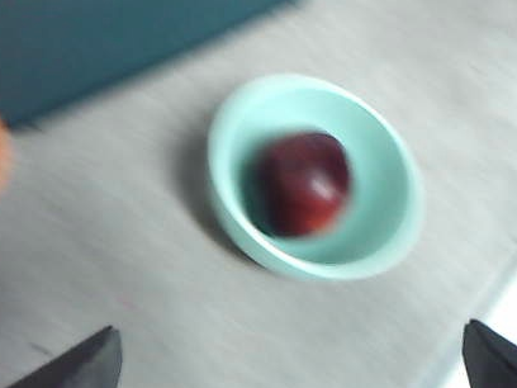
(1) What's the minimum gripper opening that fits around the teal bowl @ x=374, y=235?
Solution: Around 12.3cm.
